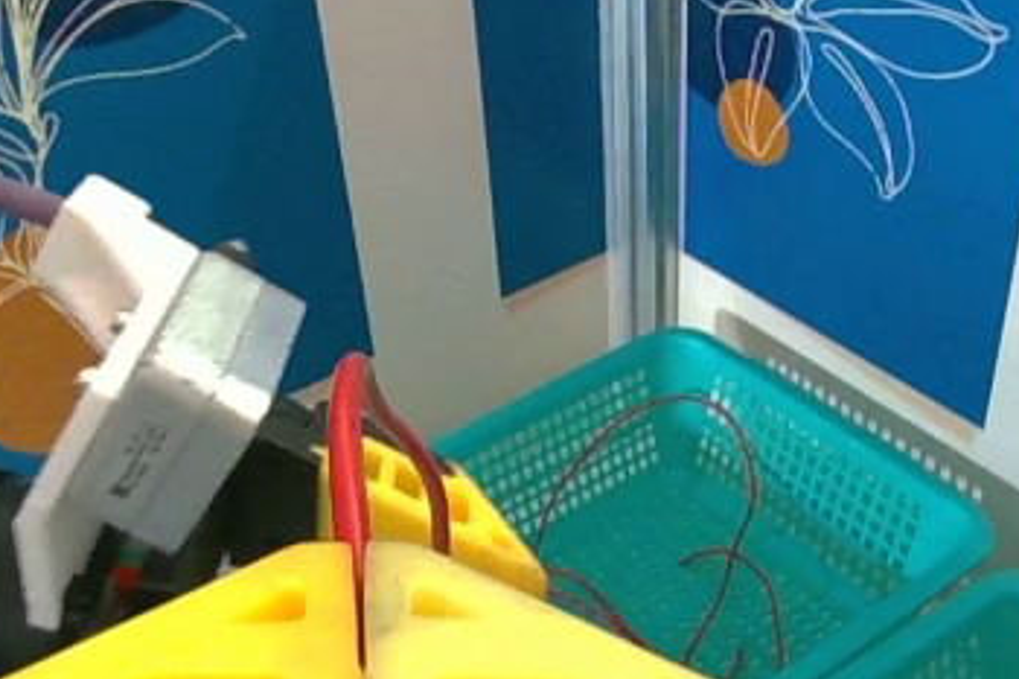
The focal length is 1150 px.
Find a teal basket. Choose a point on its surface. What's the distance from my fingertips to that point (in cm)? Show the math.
Where the fingertips would meet: at (362, 604), depth ≈ 9.4 cm
Teal basket: at (860, 537), depth ≈ 71.0 cm
Ahead = object depth − fingertip depth = 71.0 − 9.4 = 61.6 cm
Right of the fingertips ≈ 31.9 cm
Down from the fingertips ≈ 18.0 cm
Straight-line distance = √(ahead² + right² + down²) = √(61.6² + 31.9² + 18.0²) = 71.7 cm
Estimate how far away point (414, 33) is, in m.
0.721
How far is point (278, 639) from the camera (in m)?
0.075
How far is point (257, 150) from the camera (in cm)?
69.7
